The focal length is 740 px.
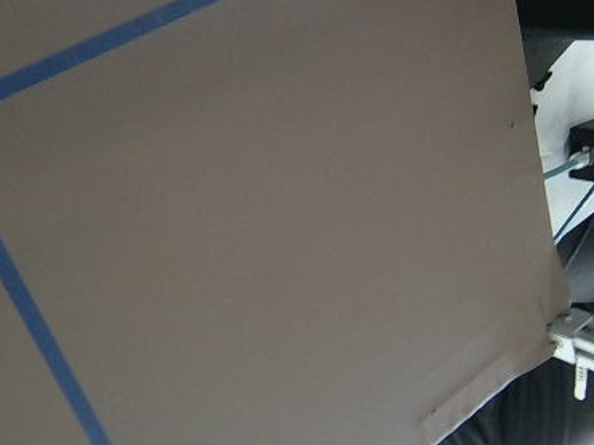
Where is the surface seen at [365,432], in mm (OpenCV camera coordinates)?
(50, 156, 557)

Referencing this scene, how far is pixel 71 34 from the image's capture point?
361 mm

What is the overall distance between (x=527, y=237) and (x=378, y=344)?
0.541ft

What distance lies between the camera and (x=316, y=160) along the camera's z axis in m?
0.472

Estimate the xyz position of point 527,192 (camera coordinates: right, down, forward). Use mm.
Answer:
(181, -24, 605)

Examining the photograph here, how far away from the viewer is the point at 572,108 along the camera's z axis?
0.768 m

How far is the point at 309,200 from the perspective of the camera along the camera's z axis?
18.77 inches

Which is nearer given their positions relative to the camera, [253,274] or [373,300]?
[253,274]

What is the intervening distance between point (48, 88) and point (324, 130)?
179 millimetres

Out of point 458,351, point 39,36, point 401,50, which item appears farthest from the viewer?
point 458,351

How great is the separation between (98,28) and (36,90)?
46 millimetres

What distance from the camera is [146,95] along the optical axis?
15.46 inches

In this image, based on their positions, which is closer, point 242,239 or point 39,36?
point 39,36

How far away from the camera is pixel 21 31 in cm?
34.6

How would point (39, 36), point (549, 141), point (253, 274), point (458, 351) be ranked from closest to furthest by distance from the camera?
1. point (39, 36)
2. point (253, 274)
3. point (458, 351)
4. point (549, 141)

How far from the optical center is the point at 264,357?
1.586 feet

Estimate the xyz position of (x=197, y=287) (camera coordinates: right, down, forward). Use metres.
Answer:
(-0.059, 0.039, 0.440)

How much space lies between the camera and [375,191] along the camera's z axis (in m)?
0.508

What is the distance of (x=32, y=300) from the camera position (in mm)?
380

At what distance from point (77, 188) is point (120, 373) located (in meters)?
0.114

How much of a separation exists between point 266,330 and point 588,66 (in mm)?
472

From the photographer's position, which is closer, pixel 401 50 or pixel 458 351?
pixel 401 50

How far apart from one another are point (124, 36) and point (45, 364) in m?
0.181
